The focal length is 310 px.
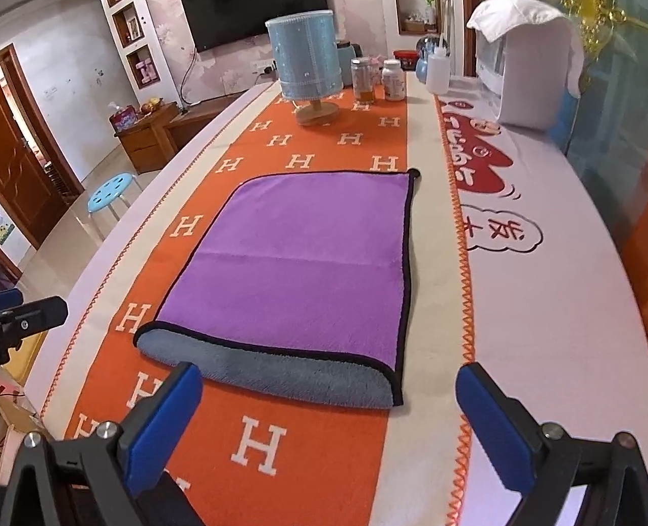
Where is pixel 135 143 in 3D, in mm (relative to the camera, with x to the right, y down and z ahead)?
(-1645, -1053, 2184)

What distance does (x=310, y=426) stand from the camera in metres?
0.242

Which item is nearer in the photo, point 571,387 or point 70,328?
point 571,387

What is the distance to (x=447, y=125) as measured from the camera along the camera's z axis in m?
0.561

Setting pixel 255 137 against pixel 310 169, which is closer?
pixel 310 169

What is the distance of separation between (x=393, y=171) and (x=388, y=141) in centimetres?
12.3

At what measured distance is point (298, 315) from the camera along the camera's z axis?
317mm

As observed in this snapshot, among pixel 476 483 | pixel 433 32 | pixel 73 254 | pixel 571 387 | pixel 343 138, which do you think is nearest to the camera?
pixel 476 483

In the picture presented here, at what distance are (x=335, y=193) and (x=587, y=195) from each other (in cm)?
44.0

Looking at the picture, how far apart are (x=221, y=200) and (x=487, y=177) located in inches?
17.20

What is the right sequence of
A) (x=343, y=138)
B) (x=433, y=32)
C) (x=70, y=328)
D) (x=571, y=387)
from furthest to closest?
(x=433, y=32)
(x=343, y=138)
(x=70, y=328)
(x=571, y=387)

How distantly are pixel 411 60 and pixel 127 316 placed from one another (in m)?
1.824

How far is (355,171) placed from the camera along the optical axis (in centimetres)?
46.6

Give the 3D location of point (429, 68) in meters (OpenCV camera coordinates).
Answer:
(0.271, -0.512, 0.659)

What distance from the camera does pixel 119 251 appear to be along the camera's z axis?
0.458 metres

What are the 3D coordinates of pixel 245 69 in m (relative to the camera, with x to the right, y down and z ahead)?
(-0.636, -1.560, 2.076)

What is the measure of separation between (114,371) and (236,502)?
0.732ft

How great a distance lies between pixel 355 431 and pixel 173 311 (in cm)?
25.2

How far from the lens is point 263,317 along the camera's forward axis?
0.322m

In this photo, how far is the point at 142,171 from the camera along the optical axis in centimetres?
242.4

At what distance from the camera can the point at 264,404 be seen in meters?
0.261

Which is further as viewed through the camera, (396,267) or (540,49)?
(540,49)

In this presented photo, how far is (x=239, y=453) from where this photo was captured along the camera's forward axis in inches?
9.11
